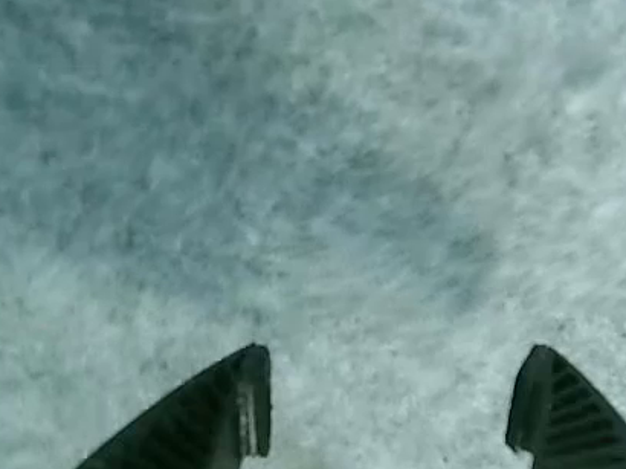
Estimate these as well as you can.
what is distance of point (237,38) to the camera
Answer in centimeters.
Roughly 11.1 cm.
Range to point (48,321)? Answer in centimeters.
Looks like 13.4 cm.
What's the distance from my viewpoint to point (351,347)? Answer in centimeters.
Its depth is about 13.5 cm.
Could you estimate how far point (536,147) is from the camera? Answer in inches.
Maybe 4.6 in.
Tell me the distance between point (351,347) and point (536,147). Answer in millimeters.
approx 51 mm
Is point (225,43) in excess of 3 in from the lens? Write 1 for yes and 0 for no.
1
